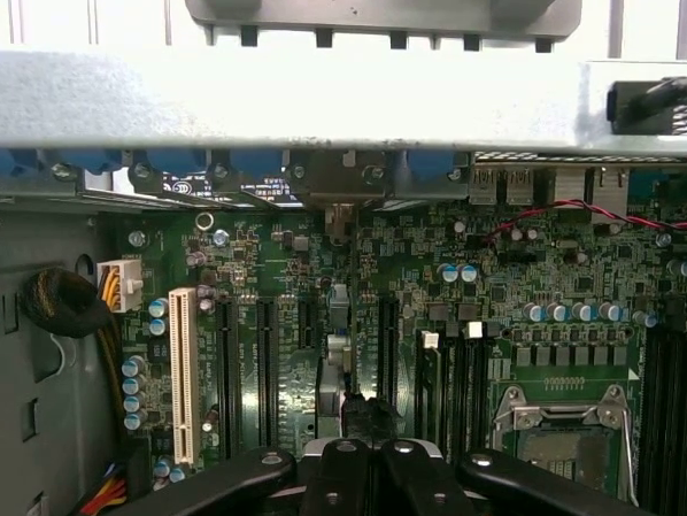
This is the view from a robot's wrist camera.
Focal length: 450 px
Range to point [399, 229]? Give it in centimetres.
I'd say 23.0 centimeters.
Need depth of point [122, 107] from the camera. Give it in centimetres.
That's 7.6 centimeters.
What's the camera's distance to point [615, 484]? Give it in centimetres.
24.2 centimeters.
How far off is point [143, 407] from whoever took this picture? Give it in centimetres.
Estimated at 22.7 centimeters.
Point [460, 267] — depth? Give it in centimetres.
Approximately 22.8 centimeters.
the depth at point [157, 248]? Give it in centimetres.
Depth: 22.5 centimeters.
